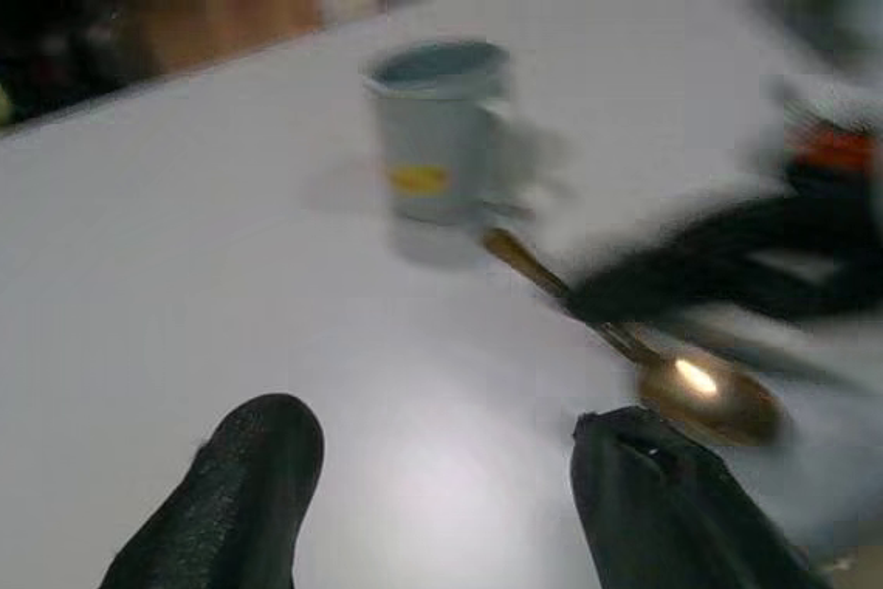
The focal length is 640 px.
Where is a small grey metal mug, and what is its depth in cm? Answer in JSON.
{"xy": [440, 92], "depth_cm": 31.1}
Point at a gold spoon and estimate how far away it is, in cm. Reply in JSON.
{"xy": [702, 394], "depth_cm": 23.3}
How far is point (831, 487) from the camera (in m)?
0.219
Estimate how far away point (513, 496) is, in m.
0.236
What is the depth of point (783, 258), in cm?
18.6
